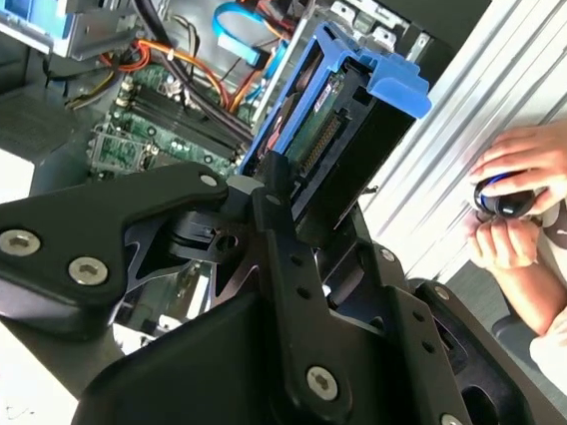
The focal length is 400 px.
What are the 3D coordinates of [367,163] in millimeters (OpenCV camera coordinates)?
(27, -16, 127)

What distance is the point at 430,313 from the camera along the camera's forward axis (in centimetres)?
9.7

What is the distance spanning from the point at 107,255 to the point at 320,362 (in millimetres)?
43

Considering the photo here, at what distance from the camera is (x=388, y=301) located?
0.10 metres

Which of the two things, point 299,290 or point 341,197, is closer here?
point 299,290

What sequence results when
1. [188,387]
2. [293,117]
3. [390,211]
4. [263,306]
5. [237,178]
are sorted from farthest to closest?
[390,211] → [293,117] → [237,178] → [263,306] → [188,387]

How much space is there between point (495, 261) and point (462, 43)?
33.9 cm

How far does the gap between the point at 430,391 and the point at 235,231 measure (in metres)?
0.06

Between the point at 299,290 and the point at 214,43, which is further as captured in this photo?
the point at 214,43

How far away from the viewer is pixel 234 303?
0.08 m

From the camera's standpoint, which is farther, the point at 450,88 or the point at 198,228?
the point at 450,88

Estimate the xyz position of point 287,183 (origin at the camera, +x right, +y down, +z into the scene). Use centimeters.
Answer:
(0.2, -1.0, 13.9)

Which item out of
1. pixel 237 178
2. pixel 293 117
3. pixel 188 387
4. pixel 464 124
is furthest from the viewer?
pixel 464 124

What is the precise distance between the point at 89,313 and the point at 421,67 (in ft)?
0.92

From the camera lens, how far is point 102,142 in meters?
0.47

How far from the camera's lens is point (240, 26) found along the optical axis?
1.403 feet

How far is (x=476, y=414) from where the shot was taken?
9.5 cm

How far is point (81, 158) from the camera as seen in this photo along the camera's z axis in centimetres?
45.6

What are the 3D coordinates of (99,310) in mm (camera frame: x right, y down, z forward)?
(-31, 16, 65)

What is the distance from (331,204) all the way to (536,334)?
0.77 meters

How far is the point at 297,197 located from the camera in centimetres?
13.7

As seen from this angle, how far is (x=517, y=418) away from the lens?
0.280 feet

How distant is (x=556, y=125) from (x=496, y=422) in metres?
0.47
